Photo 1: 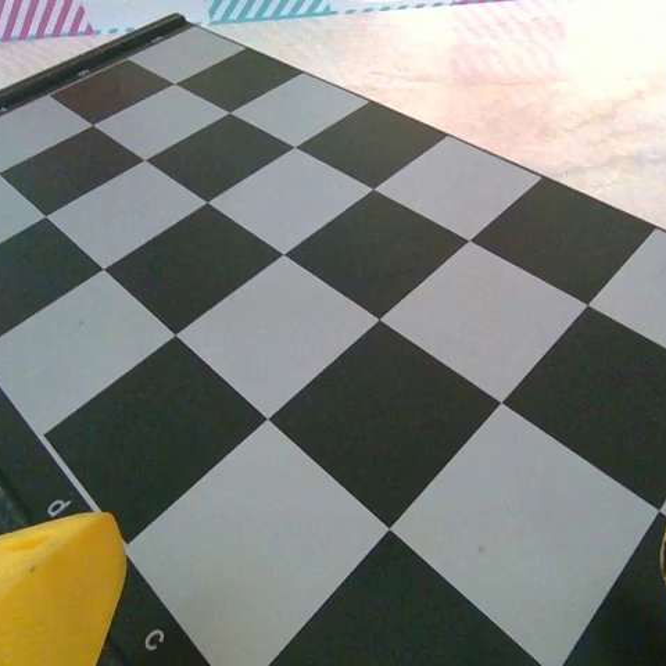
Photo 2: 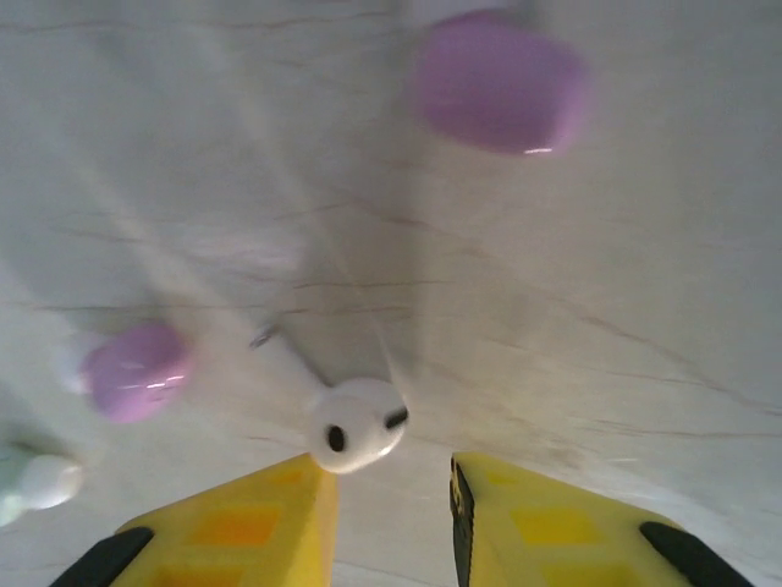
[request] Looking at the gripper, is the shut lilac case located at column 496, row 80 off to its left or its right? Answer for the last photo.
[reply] Right.
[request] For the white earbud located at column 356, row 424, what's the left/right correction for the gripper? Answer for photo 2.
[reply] Looks like 0.3 in left.
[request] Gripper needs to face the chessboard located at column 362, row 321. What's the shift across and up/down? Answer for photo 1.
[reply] The move is 0.3 in left and 0.4 in up.
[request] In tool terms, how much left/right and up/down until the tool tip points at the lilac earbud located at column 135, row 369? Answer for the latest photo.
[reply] Adjust 1.8 in left and 0.9 in up.
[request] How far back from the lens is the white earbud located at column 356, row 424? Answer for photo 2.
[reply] Close to 3.4 in.
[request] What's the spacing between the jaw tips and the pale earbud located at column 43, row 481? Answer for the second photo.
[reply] 3.3 in away.
